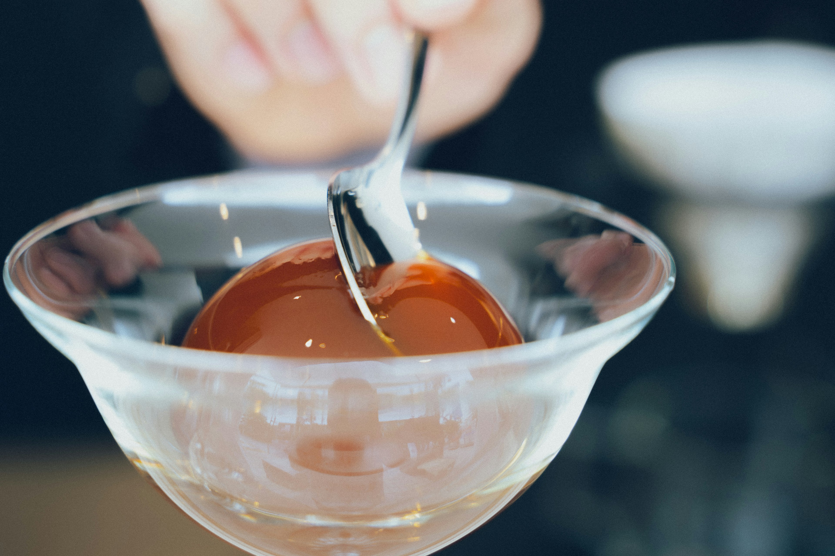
**Question:** How far is the orange jelly dessert seen at [333, 319] from where the picture was taken, in cm? Reply in plain English.
**Answer:** It's 16.3 centimetres away.

**Question:** Find the distance between the spoon handle seen at [406, 108] and the metal spoon seen at [377, 197]. Use cm. Reply in plain English.
**Answer:** Somewhere around 2.7 centimetres.

